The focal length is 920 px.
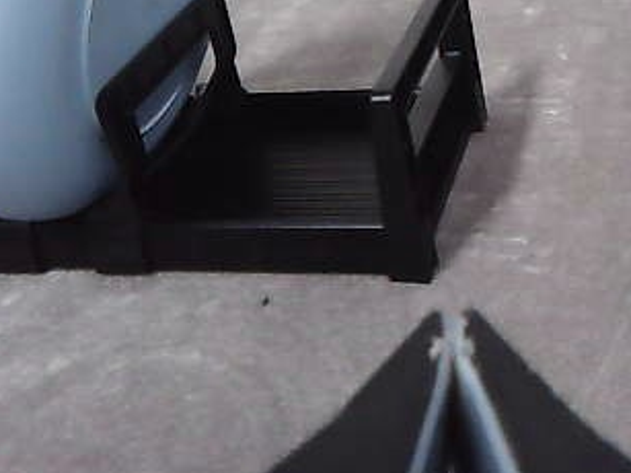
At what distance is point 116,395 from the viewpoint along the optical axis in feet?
1.10

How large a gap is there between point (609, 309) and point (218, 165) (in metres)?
0.20

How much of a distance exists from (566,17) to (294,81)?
0.506ft

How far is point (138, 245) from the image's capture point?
383 mm

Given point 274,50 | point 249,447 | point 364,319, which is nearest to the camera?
point 249,447

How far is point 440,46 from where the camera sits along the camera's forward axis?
384mm

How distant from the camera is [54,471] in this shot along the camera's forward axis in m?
0.31

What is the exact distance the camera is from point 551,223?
351mm

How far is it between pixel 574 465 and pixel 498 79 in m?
0.39

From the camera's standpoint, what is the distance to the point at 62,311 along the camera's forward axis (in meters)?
0.38

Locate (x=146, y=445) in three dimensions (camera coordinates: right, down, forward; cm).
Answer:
(-5.2, 6.5, 31.3)

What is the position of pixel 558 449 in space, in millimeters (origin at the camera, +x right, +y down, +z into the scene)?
(23, 21, 90)

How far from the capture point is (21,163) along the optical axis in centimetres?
33.4

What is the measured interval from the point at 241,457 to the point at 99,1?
0.16 m

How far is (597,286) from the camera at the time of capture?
31.6cm

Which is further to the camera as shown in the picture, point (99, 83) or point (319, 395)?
point (99, 83)

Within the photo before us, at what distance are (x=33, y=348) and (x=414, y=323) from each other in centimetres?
14.3

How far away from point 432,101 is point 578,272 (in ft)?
0.30

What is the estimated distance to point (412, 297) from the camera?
33.8cm

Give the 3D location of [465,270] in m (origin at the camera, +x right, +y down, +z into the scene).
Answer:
(0.055, 0.013, 0.342)

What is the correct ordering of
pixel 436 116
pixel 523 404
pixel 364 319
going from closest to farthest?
1. pixel 523 404
2. pixel 364 319
3. pixel 436 116

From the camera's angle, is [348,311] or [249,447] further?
[348,311]

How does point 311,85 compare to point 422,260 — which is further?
point 311,85
